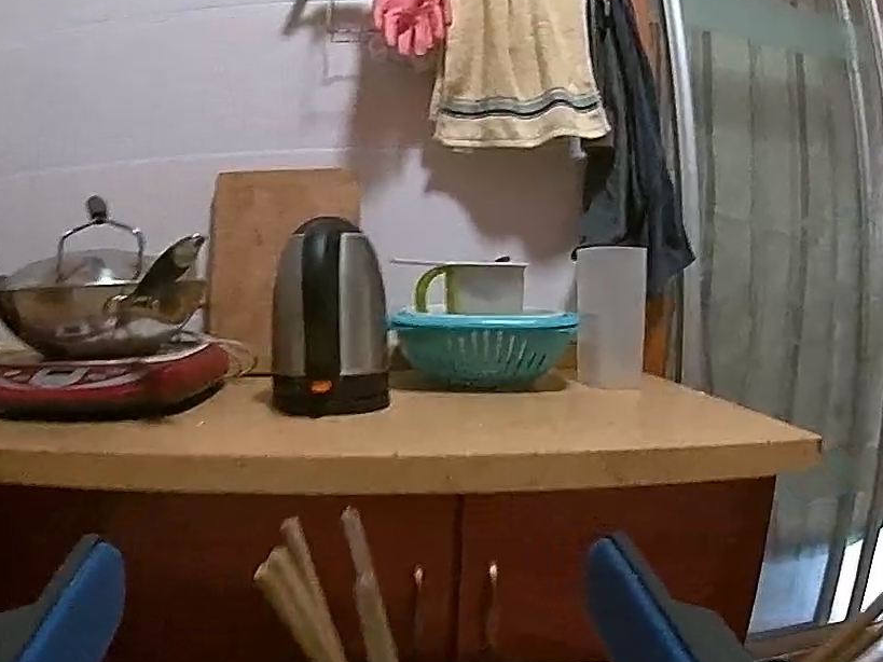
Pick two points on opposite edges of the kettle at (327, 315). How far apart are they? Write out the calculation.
Physical span ≈ 13.5 cm
Endpoints: (273, 317), (385, 314)
Span in pixels = √((385 − 273)² + (317 − 314)²) = 112 px
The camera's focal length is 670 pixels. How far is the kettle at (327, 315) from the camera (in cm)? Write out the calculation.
Depth = focal length × physical span / span in pixels = 670 × 13.5 / 112 = 80.8 cm
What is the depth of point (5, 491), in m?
0.628
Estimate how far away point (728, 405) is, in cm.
78.6
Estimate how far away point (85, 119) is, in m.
1.124
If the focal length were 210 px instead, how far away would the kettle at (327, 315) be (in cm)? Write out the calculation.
Depth = focal length × physical span / span in pixels = 210 × 13.5 / 112 = 25.3 cm
